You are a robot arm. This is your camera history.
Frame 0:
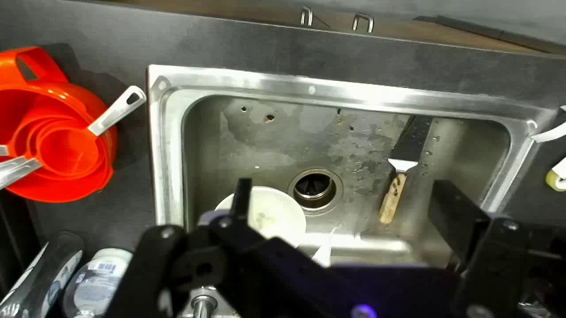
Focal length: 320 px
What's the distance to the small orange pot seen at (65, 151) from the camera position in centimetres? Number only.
40.1

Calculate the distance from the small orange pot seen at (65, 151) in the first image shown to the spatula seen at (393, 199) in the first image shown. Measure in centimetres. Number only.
55.4

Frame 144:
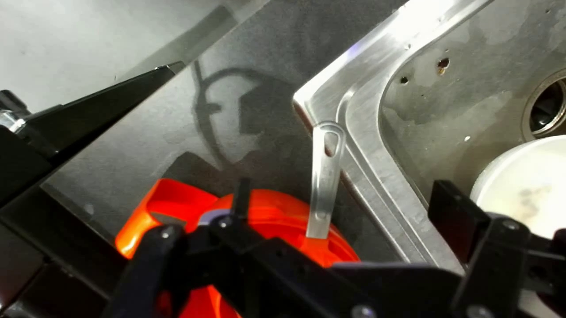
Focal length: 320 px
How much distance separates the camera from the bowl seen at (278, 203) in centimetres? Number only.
21.6

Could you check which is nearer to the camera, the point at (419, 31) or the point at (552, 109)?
point at (419, 31)

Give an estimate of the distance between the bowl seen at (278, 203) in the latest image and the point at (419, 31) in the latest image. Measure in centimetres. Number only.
15.4

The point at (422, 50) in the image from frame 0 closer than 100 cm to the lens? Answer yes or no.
Yes.

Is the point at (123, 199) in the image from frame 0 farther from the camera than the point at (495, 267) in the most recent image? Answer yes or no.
Yes.

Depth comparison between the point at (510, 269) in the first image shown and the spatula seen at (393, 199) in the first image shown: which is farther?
spatula seen at (393, 199) in the first image shown

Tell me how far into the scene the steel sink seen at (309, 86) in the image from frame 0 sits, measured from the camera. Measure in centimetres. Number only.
40.7

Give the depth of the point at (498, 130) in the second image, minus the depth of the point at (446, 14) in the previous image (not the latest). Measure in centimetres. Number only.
-11.4

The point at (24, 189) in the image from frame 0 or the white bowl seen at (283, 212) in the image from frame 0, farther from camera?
white bowl seen at (283, 212) in the image from frame 0

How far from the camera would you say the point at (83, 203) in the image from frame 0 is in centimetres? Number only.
48.1

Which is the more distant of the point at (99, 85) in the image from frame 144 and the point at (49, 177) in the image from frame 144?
point at (99, 85) in the image from frame 144

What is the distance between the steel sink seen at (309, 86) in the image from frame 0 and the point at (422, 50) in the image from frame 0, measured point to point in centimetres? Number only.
14.4

